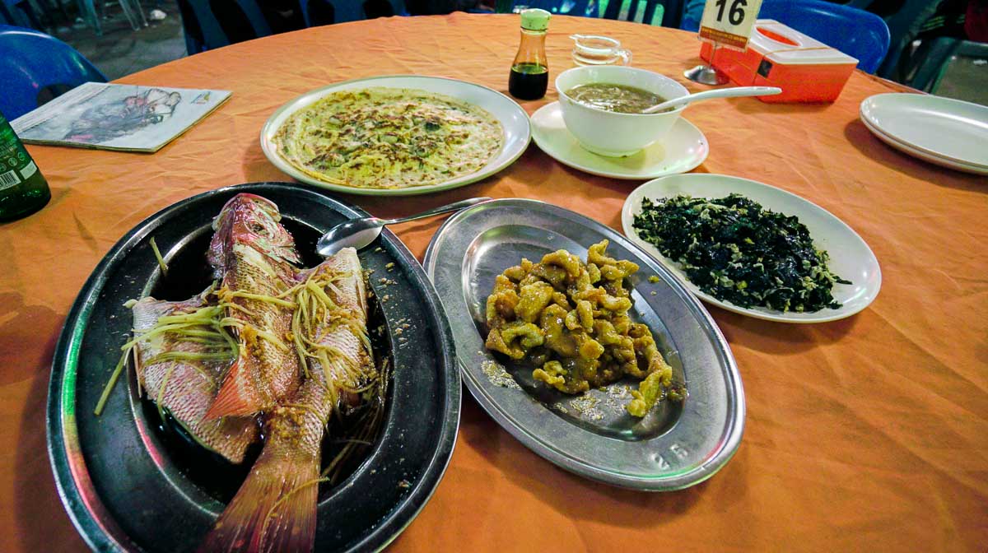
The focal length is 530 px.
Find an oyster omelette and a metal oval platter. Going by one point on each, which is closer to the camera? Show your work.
Oyster omelette: at (389, 138), depth ≈ 57.3 cm
Metal oval platter: at (591, 413), depth ≈ 34.5 cm
Comparison: 34.5 < 57.3
Closer to the camera: metal oval platter
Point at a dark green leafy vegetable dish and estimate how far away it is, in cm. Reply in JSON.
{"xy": [741, 251], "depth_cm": 44.5}
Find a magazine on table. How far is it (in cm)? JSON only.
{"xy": [118, 117], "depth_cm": 57.8}
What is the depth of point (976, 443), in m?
0.351
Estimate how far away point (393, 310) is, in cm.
36.0
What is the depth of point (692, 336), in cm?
37.8
